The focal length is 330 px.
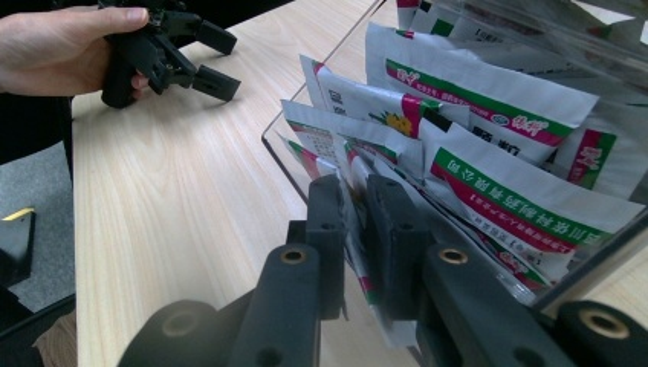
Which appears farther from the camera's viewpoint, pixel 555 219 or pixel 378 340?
pixel 378 340

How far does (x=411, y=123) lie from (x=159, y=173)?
9.08 inches

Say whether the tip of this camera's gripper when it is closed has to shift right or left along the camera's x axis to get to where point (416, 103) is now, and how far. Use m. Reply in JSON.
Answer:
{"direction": "right", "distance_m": 0.022}

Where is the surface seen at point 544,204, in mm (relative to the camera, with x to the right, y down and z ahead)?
(62, 6, 92)

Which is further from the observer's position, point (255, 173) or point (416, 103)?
point (255, 173)

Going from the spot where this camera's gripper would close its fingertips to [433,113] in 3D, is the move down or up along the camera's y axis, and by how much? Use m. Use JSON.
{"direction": "up", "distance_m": 0.031}

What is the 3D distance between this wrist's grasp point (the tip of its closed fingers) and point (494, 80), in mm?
57

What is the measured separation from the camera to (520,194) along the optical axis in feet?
0.312

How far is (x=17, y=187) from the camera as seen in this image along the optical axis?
145.4 cm

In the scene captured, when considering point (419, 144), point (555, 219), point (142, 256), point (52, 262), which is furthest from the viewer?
point (52, 262)

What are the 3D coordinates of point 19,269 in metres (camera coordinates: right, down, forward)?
(-1.052, 0.297, 1.142)

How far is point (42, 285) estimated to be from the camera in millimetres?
1103

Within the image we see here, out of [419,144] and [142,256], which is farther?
[142,256]

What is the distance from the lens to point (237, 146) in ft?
0.908

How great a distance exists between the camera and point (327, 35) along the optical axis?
0.366m

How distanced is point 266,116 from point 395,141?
20.2cm

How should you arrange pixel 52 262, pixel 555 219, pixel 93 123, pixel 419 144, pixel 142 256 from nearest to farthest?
pixel 555 219, pixel 419 144, pixel 142 256, pixel 93 123, pixel 52 262

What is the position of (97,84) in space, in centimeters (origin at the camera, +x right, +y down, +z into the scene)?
(-22.8, -10.0, 33.2)

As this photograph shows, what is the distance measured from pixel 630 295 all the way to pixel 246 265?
20.0 cm

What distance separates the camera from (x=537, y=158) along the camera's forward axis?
9.5 cm

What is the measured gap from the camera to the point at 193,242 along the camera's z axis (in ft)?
0.734

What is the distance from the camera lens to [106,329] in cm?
19.6

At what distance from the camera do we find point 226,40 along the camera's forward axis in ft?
1.225

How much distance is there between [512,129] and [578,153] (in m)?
0.021

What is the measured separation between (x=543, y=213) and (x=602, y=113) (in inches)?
1.18

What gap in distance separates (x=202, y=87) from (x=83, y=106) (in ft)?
0.563

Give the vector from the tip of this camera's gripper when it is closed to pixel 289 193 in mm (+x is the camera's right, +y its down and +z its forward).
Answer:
(-32, -2, 122)
